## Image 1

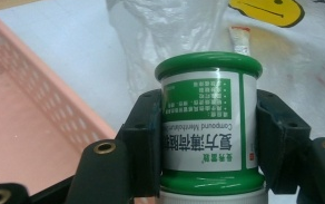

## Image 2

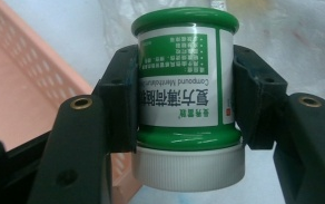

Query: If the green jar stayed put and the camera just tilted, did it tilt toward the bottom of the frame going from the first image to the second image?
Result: yes
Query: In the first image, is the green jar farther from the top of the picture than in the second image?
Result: yes
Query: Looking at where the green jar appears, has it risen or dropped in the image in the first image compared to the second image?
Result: dropped
